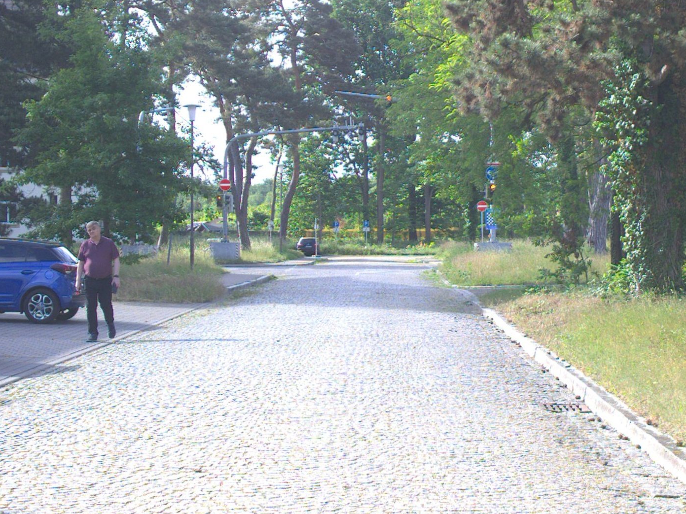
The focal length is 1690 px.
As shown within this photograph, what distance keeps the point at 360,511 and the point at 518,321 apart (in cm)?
1960

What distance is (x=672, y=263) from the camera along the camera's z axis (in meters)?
26.7

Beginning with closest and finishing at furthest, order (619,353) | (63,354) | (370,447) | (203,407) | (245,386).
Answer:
1. (370,447)
2. (203,407)
3. (245,386)
4. (619,353)
5. (63,354)

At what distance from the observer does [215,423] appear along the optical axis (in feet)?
45.5

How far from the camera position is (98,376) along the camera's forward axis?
1881 cm

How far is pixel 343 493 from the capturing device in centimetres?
1016

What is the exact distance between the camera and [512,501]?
32.7 feet

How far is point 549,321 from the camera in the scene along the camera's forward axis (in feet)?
89.4

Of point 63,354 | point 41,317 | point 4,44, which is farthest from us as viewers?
point 4,44

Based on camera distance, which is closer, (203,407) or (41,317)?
(203,407)

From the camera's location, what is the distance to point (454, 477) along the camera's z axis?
35.7 feet

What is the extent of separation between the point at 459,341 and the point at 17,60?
2827cm

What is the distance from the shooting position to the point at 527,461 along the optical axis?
11.8 metres

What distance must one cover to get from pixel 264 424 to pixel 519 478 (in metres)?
3.38

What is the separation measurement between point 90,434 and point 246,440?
4.26ft

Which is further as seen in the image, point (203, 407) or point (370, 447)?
point (203, 407)

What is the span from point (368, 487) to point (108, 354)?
12.9 meters

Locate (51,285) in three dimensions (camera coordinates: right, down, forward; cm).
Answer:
(-513, 50, 2983)

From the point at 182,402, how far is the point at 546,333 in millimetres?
9763

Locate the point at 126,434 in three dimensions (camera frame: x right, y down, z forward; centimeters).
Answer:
(-169, 138, 1323)

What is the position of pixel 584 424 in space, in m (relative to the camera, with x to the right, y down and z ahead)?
(2.10, 1.44, 14.66)

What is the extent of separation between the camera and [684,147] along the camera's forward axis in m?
26.9
